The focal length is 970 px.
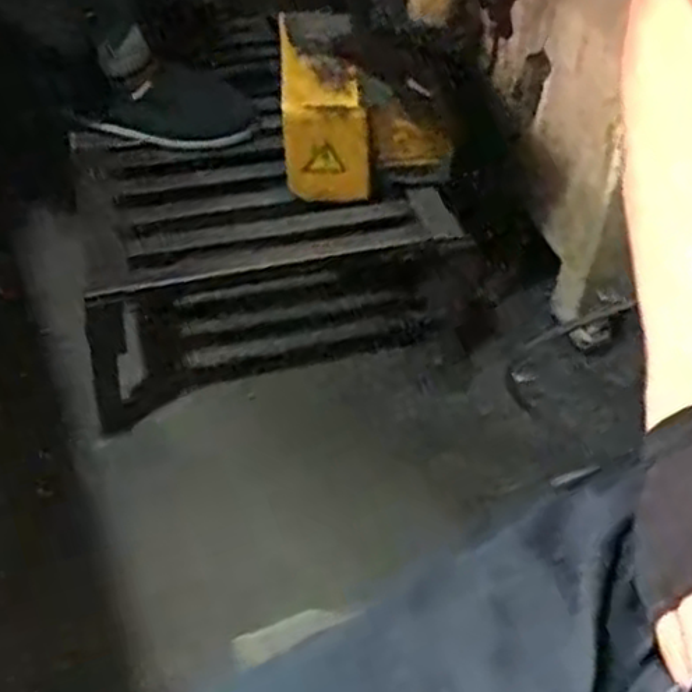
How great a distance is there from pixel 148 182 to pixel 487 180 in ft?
1.61

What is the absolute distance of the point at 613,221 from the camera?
121.0 cm

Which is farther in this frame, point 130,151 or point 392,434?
point 392,434

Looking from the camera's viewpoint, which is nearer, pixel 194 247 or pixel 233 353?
pixel 194 247

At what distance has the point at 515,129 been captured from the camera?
1.38 meters

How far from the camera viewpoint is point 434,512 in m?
1.39

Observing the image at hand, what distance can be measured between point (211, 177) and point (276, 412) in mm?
337

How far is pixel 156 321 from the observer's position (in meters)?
1.28

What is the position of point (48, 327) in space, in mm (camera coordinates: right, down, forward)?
(-367, -25, 1224)

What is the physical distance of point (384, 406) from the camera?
1.40 metres

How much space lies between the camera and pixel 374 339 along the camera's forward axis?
1.41 metres

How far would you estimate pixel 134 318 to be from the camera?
4.097 ft

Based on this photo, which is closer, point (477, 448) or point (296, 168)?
point (296, 168)

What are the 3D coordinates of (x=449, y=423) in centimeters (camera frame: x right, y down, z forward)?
(14.8, 10.8, 139.2)

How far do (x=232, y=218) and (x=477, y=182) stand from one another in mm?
396

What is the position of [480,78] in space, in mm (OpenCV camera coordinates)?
(199, -394, 1391)

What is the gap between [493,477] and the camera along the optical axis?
54.24 inches

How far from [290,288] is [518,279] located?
1.106 feet

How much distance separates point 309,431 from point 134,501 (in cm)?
24.4

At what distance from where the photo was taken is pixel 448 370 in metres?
1.40

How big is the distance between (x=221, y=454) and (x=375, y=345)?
0.26 metres
